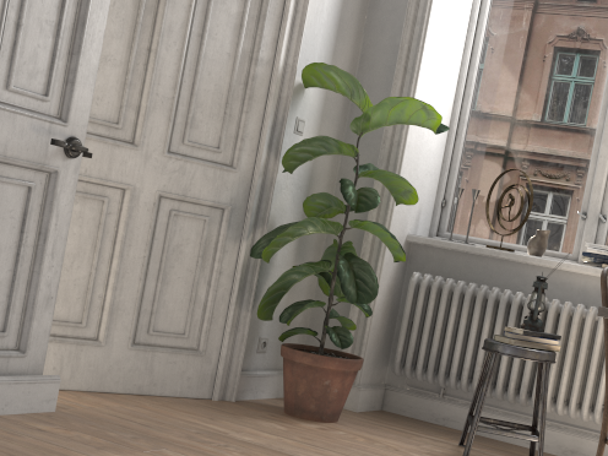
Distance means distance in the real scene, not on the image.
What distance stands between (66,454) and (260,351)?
6.20ft

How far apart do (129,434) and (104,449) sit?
31 cm

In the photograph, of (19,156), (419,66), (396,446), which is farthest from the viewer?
(419,66)

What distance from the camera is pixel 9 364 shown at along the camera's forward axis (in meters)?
4.04

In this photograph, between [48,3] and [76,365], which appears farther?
[76,365]

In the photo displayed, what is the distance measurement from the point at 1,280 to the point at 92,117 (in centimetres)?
96

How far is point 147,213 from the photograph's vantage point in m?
4.82

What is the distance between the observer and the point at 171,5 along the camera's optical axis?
4.79 m

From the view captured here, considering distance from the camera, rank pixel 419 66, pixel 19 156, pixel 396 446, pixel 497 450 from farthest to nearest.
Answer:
1. pixel 419 66
2. pixel 497 450
3. pixel 396 446
4. pixel 19 156

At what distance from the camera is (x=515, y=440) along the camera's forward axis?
529 centimetres

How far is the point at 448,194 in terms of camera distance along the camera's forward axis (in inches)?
232

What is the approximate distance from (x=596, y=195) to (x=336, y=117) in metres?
1.39

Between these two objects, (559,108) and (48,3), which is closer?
(48,3)

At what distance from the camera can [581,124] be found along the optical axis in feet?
18.2

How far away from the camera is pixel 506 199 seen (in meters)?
5.73

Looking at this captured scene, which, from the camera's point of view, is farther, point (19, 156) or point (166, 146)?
point (166, 146)

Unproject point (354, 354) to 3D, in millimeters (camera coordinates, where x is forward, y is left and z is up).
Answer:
(5205, -244, -609)

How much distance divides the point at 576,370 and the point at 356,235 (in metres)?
1.34

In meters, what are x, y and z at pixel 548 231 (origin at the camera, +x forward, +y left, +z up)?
(5.37, -1.22, -0.01)

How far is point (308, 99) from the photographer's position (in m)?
5.37

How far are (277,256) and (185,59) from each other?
107cm

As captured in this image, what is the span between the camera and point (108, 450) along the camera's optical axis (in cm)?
368

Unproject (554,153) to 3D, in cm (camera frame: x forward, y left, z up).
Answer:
(562, -131, 39)
